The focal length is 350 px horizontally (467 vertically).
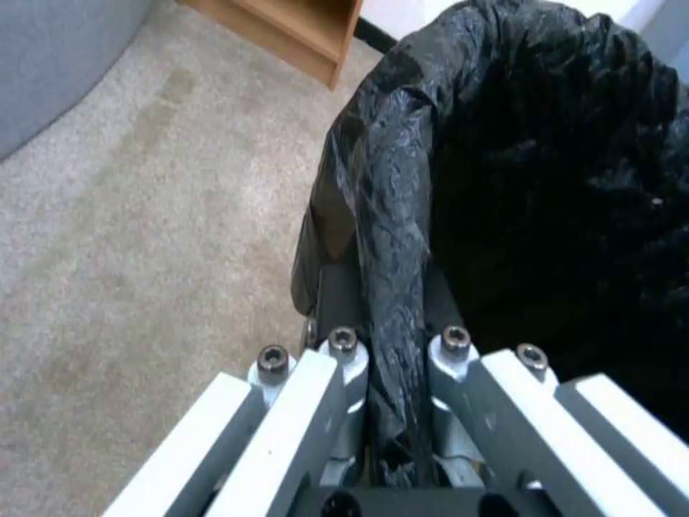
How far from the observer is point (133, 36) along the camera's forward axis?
660mm

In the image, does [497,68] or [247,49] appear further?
[247,49]

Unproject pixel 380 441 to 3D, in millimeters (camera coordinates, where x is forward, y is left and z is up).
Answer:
(80, -8, -31)

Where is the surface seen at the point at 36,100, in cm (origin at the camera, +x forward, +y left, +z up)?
(46.1, 41.0, 15.6)

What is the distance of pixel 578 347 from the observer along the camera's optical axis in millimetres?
222

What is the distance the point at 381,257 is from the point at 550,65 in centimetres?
11.7

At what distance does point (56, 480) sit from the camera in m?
0.328

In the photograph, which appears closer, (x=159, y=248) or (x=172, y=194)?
(x=159, y=248)

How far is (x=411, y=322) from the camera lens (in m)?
0.089

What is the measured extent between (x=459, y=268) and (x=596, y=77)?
96 mm

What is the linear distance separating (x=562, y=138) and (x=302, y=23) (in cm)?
80.8

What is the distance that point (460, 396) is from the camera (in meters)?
0.080

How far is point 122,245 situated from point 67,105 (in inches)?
8.14

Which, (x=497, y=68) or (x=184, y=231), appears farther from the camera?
(x=184, y=231)

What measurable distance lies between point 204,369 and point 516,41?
411mm

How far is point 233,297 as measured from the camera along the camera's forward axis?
0.491 meters

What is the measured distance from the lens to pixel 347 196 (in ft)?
0.369

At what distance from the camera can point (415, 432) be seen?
0.263 ft

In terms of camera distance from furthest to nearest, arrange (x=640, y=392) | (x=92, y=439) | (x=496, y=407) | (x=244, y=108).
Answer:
(x=244, y=108), (x=92, y=439), (x=640, y=392), (x=496, y=407)

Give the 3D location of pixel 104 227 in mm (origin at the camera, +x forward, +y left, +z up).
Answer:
(462, 319, 30)

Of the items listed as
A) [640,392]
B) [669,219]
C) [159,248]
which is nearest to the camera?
[669,219]

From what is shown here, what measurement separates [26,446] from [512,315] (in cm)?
43.6

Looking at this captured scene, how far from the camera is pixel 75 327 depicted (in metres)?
0.393
